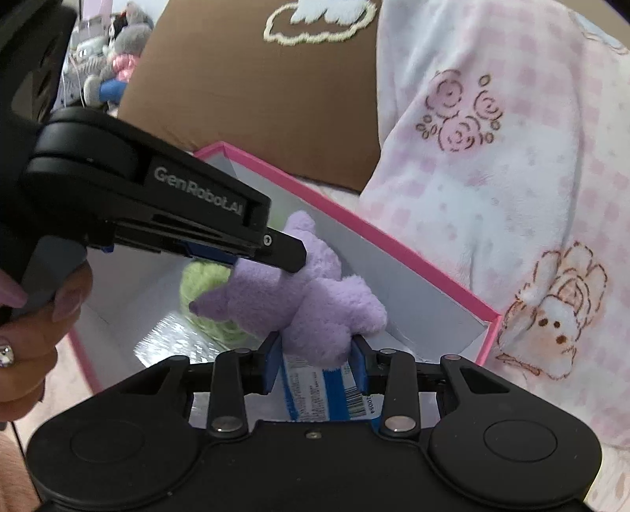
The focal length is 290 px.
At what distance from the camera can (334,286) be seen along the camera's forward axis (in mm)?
144

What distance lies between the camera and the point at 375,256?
210 mm

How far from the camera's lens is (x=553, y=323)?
17.6cm

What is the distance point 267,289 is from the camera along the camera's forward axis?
5.83 inches

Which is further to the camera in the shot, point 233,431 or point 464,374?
point 464,374

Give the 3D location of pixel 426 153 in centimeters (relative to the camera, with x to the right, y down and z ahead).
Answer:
(9.5, -10.1, 22.0)

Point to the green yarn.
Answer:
[205, 284]

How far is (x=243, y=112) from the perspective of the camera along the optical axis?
0.344m

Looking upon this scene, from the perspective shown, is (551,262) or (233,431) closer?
(233,431)

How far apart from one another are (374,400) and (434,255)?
0.117m

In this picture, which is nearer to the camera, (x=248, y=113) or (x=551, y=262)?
(x=551, y=262)

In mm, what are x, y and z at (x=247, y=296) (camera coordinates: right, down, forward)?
(-35, 13, 153)

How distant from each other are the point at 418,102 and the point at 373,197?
3.76 inches

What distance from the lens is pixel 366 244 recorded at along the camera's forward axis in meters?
0.209

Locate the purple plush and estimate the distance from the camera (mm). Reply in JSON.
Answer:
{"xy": [299, 299], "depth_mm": 142}

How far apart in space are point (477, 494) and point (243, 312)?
0.139m

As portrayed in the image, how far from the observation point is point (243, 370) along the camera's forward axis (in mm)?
95

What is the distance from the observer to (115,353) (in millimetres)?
217

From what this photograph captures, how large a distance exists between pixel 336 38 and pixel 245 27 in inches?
6.30
